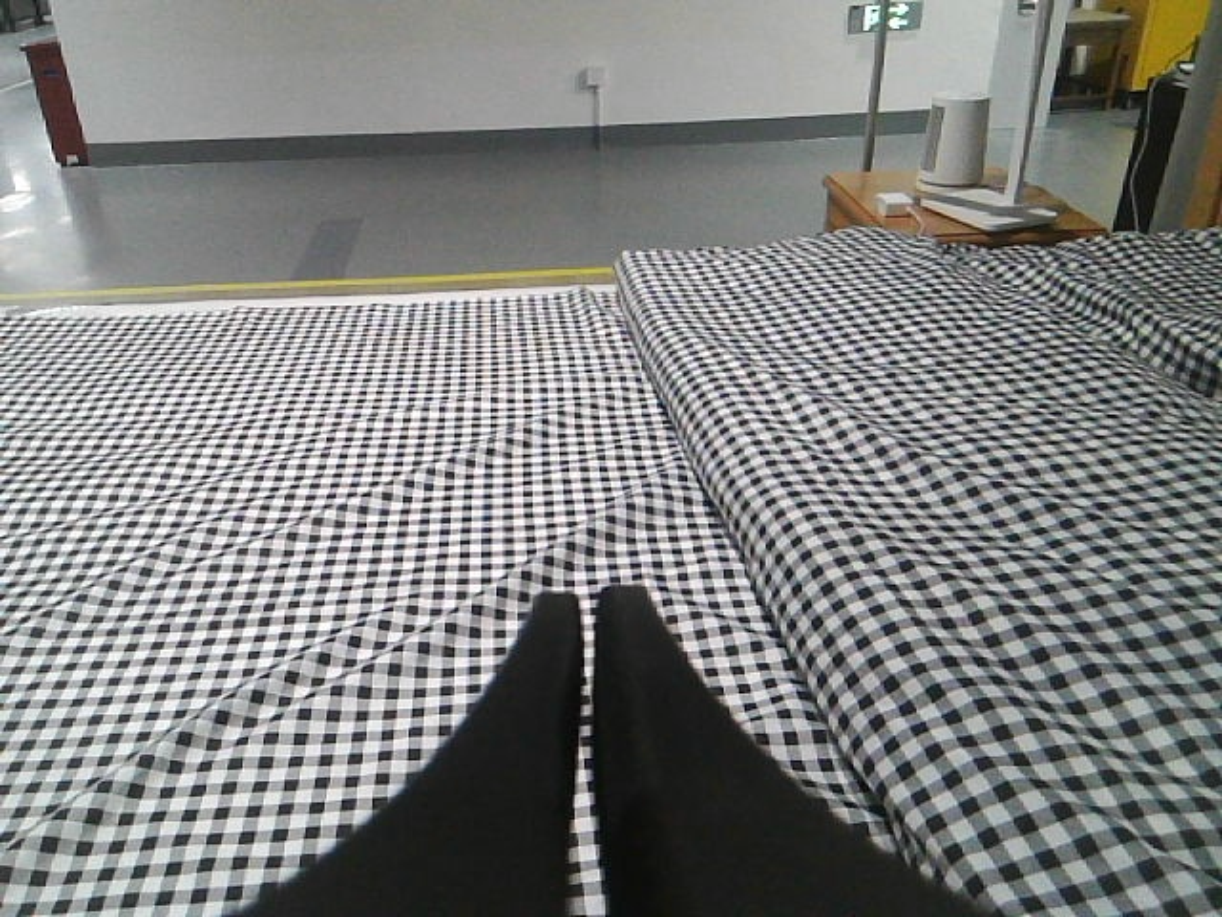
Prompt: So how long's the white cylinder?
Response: 18 centimeters

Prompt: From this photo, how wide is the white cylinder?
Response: 11 centimeters

